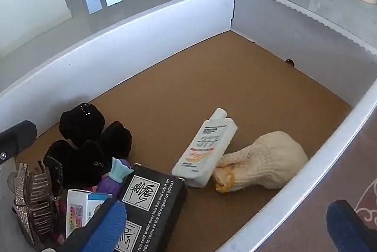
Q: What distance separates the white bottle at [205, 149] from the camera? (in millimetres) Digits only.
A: 267
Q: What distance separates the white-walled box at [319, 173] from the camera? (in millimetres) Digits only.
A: 174
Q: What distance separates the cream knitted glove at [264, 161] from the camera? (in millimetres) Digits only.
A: 244
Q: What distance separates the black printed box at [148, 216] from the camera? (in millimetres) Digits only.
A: 213
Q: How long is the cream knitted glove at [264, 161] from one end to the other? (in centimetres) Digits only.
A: 9.7
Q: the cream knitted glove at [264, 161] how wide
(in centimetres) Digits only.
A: 4.9
